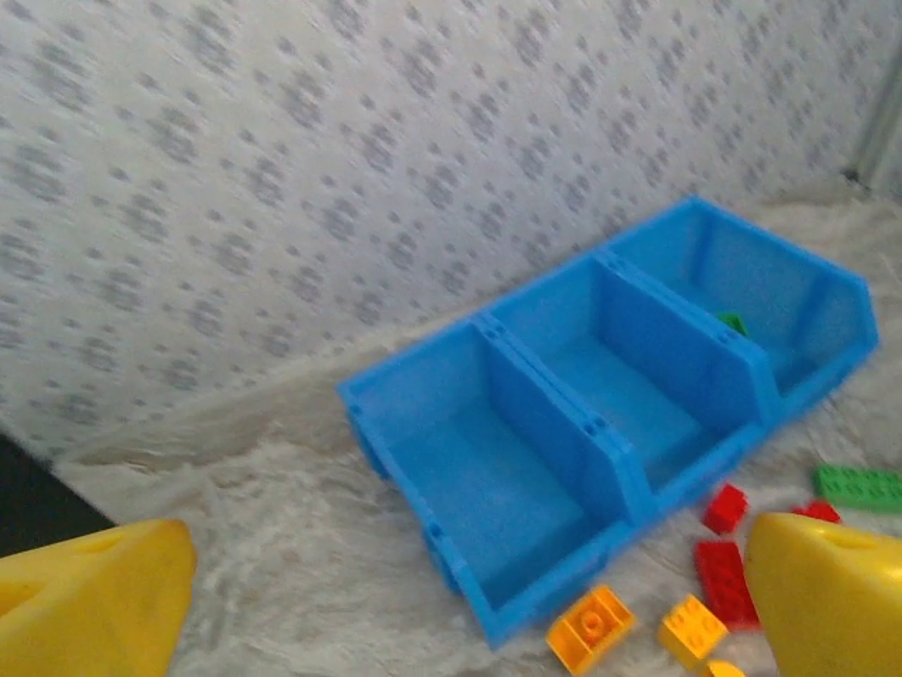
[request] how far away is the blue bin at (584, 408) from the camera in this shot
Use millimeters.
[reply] The depth is 447mm.
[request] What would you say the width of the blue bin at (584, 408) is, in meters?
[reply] The blue bin at (584, 408): about 0.250m.
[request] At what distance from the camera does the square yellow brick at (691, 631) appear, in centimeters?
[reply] Roughly 39.1cm from the viewpoint.
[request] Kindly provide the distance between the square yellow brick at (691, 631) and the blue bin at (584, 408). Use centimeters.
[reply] The distance is about 17.5cm.
